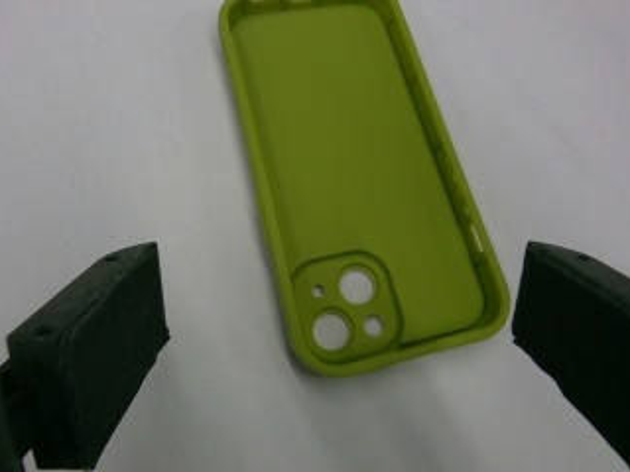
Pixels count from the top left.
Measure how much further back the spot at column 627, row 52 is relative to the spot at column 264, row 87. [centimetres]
3.8 centimeters.
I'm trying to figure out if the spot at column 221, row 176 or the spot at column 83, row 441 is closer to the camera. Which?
The spot at column 83, row 441.
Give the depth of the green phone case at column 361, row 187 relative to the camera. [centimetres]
16.5 centimeters.
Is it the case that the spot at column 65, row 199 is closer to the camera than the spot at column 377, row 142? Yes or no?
Yes.
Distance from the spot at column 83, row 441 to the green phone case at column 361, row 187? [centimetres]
12.4 centimeters.
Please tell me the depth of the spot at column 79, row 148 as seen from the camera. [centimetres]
15.4 centimeters.
